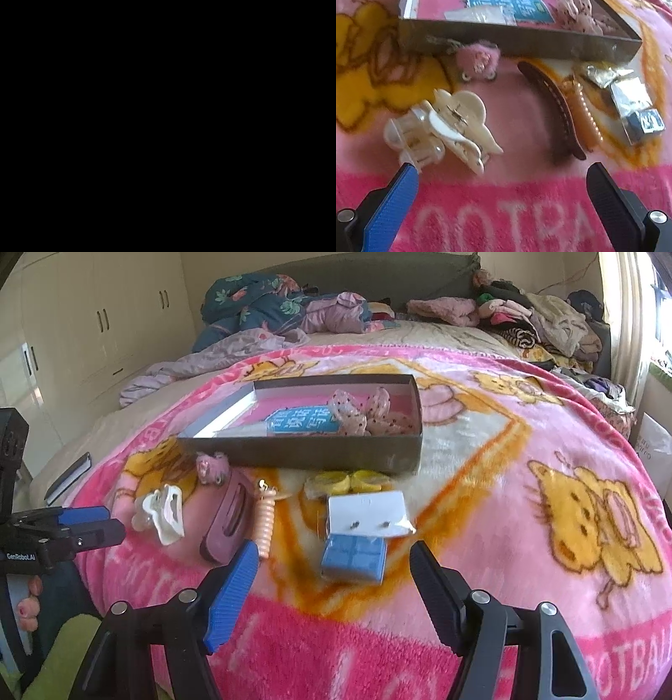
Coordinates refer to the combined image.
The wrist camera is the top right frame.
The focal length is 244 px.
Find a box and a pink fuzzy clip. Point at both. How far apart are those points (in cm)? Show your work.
Box: pixel (517, 42), depth: about 24.4 cm
Pink fuzzy clip: pixel (479, 60), depth: about 20.9 cm
Offset in the image plane: about 4.3 cm
Depth offset = 24.4 - 20.9 = 3.5 cm
Distance = sqrt(offset in the image plane^2 + depth offset^2) = sqrt(4.3^2 + 3.5^2) = 5.5 cm
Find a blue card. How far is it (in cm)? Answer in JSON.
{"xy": [505, 0], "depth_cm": 33.7}
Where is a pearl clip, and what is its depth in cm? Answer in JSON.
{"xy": [584, 115], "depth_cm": 22.4}
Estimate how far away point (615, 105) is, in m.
0.255
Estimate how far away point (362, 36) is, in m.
0.228
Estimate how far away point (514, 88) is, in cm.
23.8
